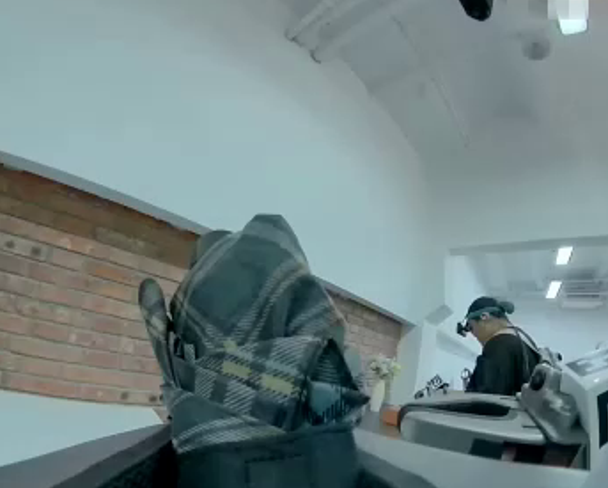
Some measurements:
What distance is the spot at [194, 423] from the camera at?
6.7 cm

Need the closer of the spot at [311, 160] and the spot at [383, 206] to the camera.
The spot at [311, 160]

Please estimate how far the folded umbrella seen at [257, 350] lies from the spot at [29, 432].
82.3 cm

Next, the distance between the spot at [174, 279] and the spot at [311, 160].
97.6 cm

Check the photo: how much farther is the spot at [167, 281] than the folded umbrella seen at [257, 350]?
86.1 cm

